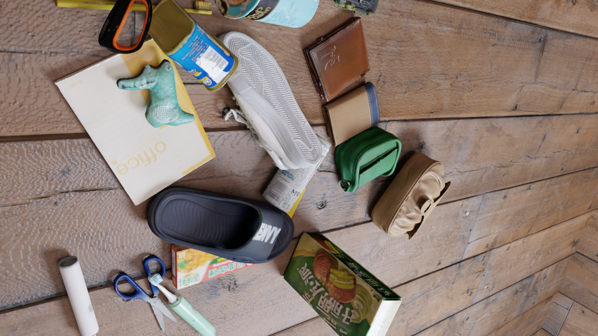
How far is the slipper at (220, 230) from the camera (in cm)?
69.8
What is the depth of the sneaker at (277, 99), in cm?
66.8
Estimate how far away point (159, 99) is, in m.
0.558
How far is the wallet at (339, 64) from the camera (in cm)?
75.0
